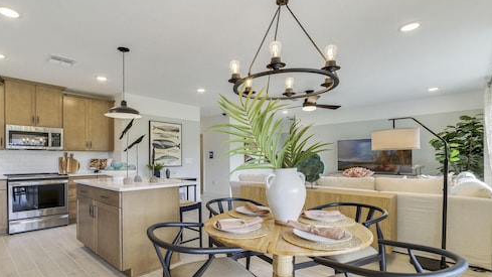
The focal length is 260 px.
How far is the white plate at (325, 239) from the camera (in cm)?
131.3
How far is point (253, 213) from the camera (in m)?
1.913
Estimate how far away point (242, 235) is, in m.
1.412
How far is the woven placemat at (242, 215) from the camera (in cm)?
183.4
